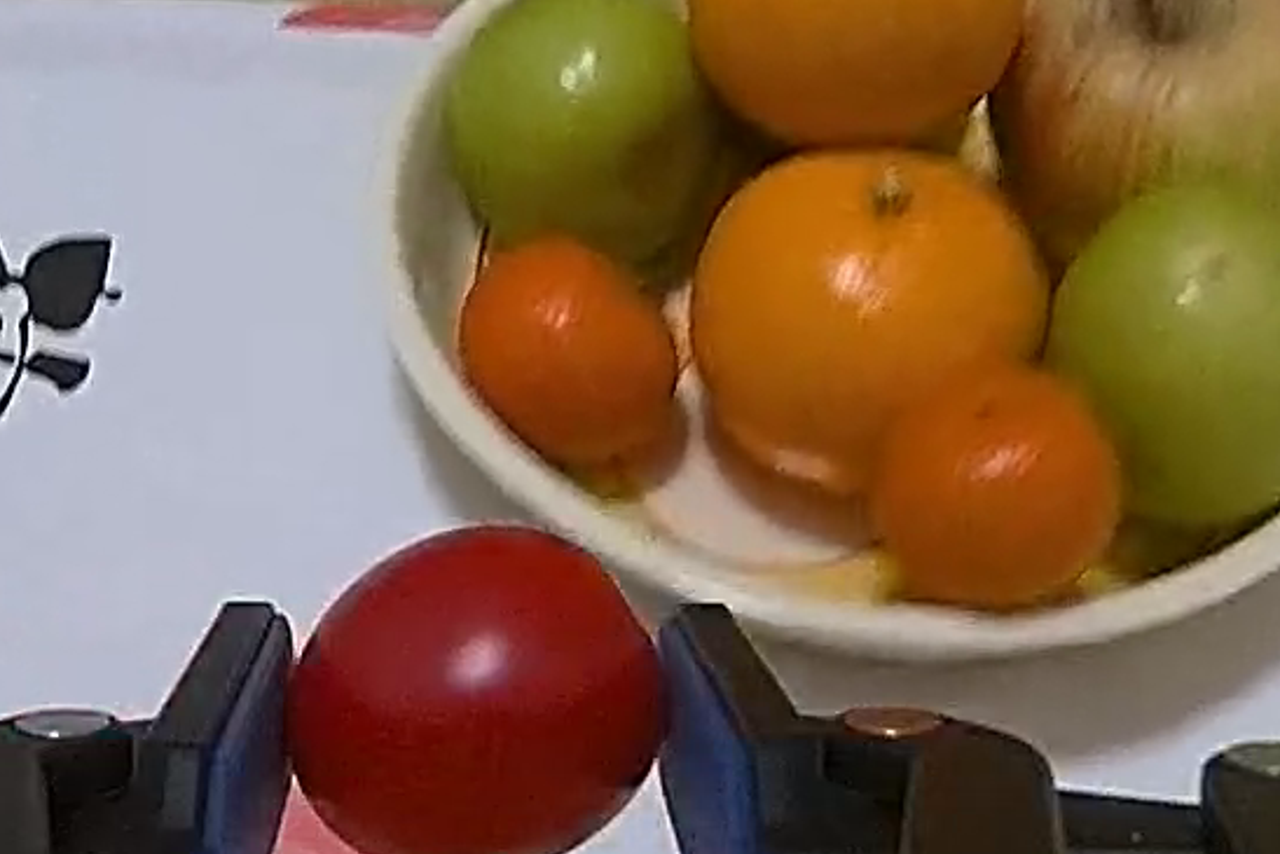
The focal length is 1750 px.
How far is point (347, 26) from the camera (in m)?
0.42
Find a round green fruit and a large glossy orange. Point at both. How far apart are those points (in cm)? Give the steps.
Round green fruit: pixel (1206, 319), depth ≈ 24.9 cm
Large glossy orange: pixel (855, 286), depth ≈ 27.1 cm
Difference across the image ≈ 5.1 cm
Depth difference = 27.1 - 24.9 = 2.2 cm
Total distance = sqrt(difference across the image^2 + depth difference^2) = sqrt(5.1^2 + 2.2^2) = 5.6 cm
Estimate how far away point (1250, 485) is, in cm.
25.2
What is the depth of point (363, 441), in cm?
31.8
